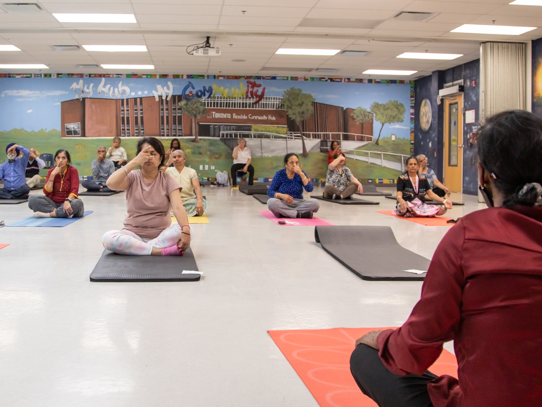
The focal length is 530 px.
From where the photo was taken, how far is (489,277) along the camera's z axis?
1.09 meters

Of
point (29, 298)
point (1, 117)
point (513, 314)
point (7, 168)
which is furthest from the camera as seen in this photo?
point (1, 117)

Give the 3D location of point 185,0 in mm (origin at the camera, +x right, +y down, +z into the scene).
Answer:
(-1169, -2764, 7220)

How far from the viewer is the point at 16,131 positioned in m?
13.4

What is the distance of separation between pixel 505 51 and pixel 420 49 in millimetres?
1512

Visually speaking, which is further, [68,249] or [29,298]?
[68,249]

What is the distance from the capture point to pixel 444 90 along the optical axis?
12.7 meters

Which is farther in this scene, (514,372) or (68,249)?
(68,249)

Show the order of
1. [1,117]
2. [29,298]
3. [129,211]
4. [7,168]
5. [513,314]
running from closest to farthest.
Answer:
[513,314] → [29,298] → [129,211] → [7,168] → [1,117]

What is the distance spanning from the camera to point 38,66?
12.3 m

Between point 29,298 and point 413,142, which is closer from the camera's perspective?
point 29,298

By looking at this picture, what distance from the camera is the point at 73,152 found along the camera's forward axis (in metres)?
13.6

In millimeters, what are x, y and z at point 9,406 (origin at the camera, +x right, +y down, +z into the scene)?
(-861, 669, 1708)

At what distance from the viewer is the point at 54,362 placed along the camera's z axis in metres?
2.08

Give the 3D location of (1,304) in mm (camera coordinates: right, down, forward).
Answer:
(-1476, 555, 2837)

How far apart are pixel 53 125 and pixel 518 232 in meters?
14.0

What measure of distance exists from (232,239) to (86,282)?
203cm

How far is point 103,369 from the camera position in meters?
2.03

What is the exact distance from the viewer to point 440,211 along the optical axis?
7492 millimetres

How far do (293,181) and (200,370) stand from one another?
5.07 metres

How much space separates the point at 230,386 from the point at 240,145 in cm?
1180

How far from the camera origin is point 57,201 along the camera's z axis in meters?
6.75

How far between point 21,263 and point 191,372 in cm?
245
